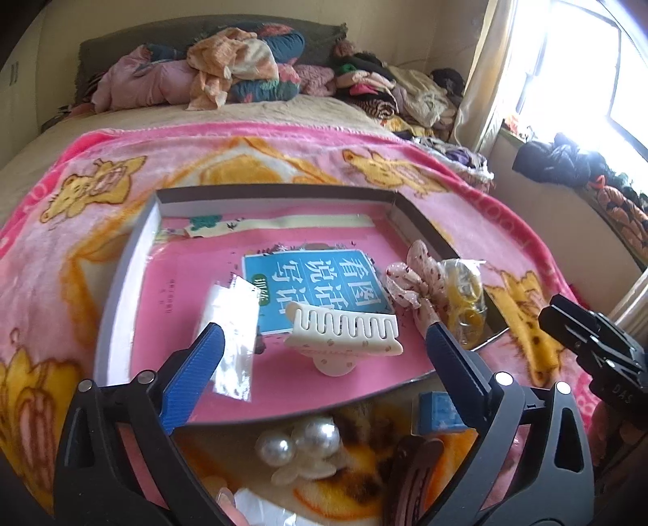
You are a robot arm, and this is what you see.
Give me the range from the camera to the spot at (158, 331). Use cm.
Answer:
15.0
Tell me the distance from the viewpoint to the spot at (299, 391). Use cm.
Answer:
14.5
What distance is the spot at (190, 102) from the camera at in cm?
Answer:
78.9
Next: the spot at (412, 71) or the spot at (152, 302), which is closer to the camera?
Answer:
spot at (152, 302)
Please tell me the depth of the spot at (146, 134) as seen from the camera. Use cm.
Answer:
43.0
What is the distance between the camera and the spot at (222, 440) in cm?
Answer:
11.0
